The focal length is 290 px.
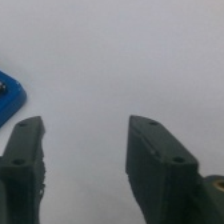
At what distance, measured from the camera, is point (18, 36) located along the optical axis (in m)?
0.215

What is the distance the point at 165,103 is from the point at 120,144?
0.131ft

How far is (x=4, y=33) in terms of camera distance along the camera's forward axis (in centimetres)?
21.8

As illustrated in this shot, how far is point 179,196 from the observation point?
7.7cm

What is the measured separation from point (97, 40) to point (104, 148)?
0.092 metres

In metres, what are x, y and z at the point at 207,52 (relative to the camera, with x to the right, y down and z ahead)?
(0.061, -0.039, 0.207)

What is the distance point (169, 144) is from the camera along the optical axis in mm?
85

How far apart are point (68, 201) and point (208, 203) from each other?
0.267 feet

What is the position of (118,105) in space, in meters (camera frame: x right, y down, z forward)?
(0.003, -0.003, 0.175)

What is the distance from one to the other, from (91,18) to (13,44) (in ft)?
0.211

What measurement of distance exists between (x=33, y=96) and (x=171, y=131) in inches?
3.29

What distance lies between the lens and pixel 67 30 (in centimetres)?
22.0

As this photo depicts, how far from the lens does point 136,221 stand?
0.131m

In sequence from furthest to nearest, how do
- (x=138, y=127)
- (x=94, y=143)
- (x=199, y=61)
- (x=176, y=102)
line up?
(x=199, y=61) > (x=176, y=102) > (x=94, y=143) > (x=138, y=127)

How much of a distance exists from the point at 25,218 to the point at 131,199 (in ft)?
0.251

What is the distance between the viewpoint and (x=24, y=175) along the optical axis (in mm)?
69

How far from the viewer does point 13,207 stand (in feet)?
0.225

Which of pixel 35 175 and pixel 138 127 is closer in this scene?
pixel 35 175

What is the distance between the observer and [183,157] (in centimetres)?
7.8

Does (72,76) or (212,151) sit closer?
(212,151)

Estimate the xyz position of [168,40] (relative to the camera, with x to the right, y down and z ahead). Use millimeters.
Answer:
(38, -49, 214)

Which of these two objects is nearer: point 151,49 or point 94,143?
point 94,143

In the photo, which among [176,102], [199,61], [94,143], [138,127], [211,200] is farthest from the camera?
[199,61]
